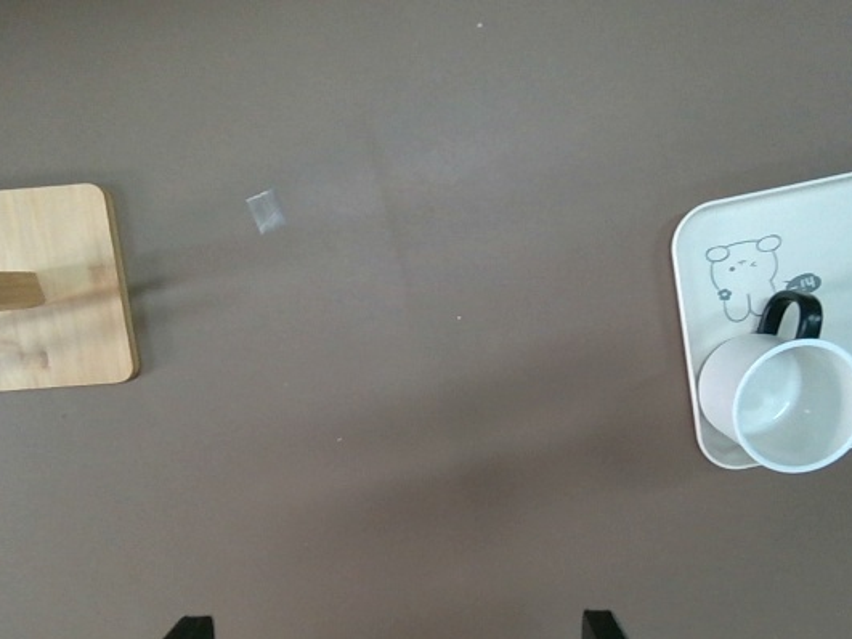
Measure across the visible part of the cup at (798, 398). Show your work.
Physical size ≈ 10.8 cm
Opposite edges: (741, 336), (846, 450)
Size in pixels = √((846 - 741)² + (450 - 336)²) = 155 px
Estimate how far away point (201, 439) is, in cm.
53.1
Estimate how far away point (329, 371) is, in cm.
51.7
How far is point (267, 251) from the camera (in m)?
0.500
